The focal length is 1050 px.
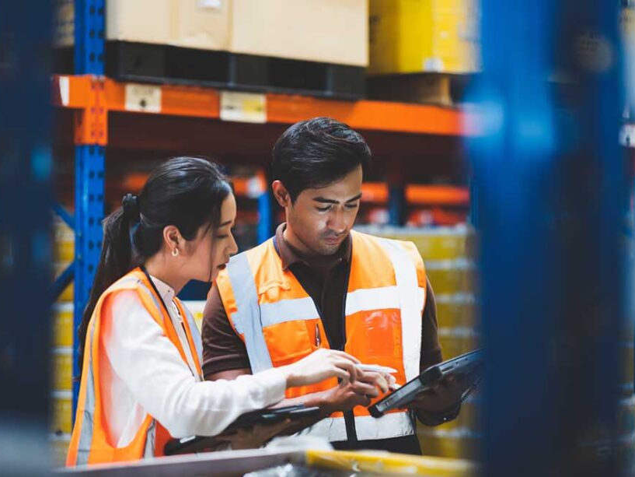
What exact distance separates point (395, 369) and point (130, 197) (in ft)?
3.20

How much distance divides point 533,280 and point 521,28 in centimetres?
26

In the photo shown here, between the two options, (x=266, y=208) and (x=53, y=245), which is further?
(x=266, y=208)

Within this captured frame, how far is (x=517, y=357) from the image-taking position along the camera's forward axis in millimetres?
1081

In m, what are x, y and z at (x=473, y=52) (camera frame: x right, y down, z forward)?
(0.19, -0.23, 1.30)

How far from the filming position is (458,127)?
5.14 m

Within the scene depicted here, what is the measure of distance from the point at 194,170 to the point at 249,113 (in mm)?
1711

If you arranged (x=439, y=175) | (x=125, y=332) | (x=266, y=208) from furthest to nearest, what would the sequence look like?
1. (x=439, y=175)
2. (x=266, y=208)
3. (x=125, y=332)

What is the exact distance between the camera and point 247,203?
397 inches

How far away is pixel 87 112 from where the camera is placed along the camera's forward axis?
4.36m

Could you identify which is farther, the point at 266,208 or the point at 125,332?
the point at 266,208

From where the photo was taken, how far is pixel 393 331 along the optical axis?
10.8 feet

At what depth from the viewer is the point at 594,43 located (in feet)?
3.77

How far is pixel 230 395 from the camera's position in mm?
2680

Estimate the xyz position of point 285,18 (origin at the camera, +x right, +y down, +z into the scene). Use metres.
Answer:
(-0.14, -0.99, 4.72)

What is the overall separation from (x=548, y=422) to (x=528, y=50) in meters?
0.39

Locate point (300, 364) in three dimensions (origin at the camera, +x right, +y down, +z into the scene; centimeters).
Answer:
(-5, 34, 287)

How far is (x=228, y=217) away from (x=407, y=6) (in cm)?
250

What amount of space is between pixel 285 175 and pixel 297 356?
0.59 meters

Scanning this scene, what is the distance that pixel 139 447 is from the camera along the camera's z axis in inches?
104

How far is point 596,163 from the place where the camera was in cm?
116

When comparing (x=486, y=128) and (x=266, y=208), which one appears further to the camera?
(x=266, y=208)

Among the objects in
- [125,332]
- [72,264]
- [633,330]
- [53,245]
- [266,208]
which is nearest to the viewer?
[53,245]
